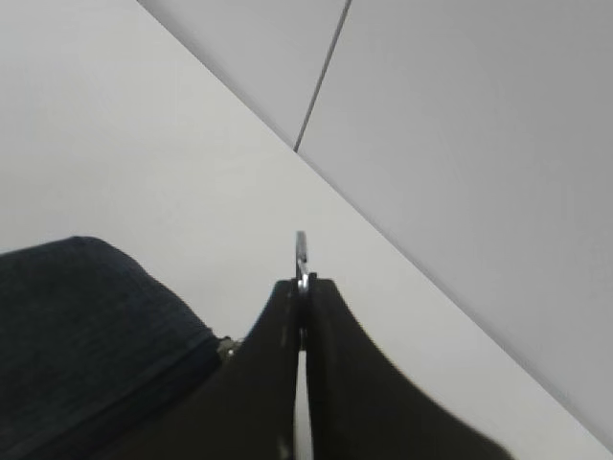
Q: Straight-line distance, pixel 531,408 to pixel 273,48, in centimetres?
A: 42.7 cm.
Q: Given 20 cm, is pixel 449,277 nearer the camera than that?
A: No.
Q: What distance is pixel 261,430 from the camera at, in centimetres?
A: 6.1 cm.
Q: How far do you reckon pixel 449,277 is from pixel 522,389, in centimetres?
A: 10.9 cm.
